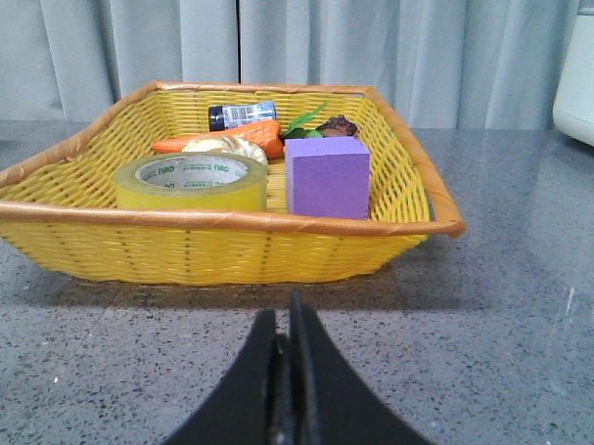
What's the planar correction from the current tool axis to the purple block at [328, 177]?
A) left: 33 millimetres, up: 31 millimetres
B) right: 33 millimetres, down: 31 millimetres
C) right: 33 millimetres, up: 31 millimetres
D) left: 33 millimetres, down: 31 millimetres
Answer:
B
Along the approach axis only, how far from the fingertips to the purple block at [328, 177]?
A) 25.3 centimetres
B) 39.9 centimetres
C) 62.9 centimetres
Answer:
A
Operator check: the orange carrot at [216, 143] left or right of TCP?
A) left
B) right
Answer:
A
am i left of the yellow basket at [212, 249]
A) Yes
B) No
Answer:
B
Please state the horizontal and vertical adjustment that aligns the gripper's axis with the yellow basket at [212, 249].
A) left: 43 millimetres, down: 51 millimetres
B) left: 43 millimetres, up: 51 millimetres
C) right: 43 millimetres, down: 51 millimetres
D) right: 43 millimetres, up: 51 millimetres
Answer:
A
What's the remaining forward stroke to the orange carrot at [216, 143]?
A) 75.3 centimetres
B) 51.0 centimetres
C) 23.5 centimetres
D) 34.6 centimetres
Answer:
D
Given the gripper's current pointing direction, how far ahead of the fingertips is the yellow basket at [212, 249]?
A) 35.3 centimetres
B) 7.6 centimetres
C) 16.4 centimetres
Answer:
C
